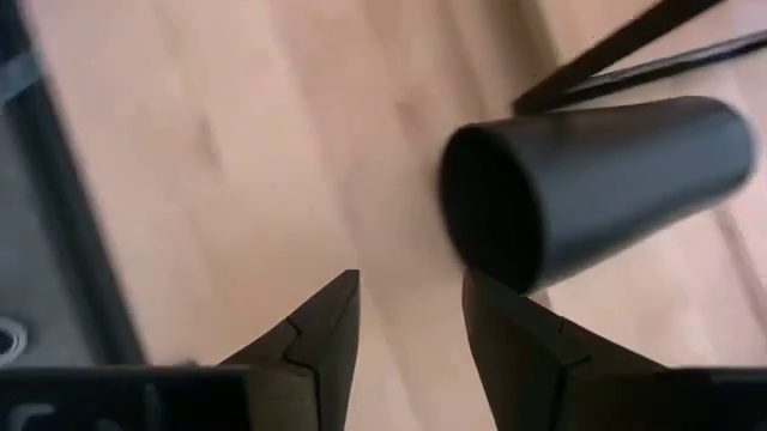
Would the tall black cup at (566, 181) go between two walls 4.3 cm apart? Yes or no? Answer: no
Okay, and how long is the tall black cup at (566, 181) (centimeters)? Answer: 14.7 cm
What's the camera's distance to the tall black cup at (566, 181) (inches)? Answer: 5.9 in
